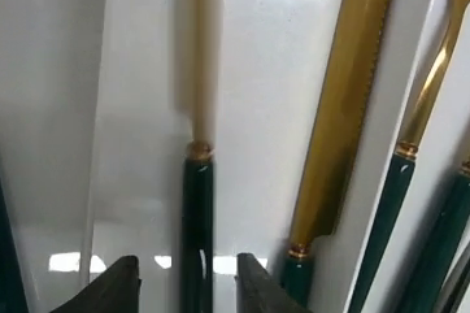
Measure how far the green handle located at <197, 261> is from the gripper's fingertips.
22 millimeters
